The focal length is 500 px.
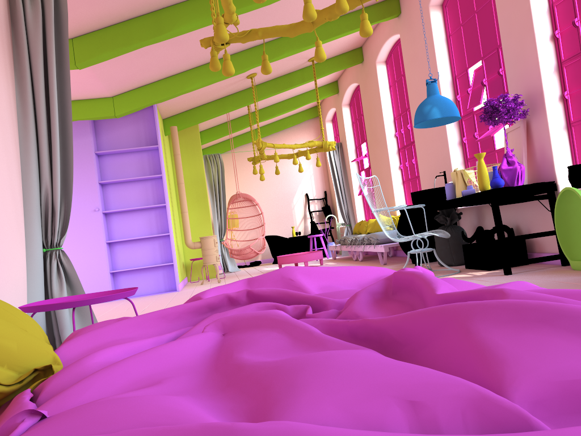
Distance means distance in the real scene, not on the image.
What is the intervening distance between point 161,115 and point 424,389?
29.2 feet

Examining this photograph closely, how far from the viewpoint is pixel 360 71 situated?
1017 cm

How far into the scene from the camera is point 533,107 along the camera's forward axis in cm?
504

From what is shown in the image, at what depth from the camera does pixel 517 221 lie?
18.2 feet

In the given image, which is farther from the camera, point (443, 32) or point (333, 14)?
point (443, 32)

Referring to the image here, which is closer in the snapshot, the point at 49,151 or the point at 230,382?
the point at 230,382

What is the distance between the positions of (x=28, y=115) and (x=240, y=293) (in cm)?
254

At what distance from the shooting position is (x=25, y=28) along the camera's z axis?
3.47 m

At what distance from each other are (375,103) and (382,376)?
363 inches

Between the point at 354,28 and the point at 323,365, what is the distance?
25.3 ft

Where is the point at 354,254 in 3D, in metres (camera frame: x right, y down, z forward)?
(1.19, 0.57, 9.37)

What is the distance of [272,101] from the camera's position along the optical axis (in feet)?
37.0

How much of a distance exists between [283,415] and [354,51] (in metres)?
9.92

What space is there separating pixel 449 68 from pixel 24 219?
5775 millimetres

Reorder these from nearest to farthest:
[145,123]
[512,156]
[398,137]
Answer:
1. [512,156]
2. [145,123]
3. [398,137]

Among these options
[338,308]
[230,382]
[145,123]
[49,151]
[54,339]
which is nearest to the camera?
[230,382]

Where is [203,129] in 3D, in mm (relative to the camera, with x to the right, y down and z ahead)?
(-1942, -2109, 11217)

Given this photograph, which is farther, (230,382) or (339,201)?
(339,201)

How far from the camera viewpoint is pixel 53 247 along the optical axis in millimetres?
3421

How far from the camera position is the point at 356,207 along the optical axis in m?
11.7

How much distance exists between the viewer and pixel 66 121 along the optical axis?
3.52m

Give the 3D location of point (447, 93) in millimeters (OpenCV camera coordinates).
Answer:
(2157, -1792, 6918)

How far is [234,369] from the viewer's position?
3.25ft
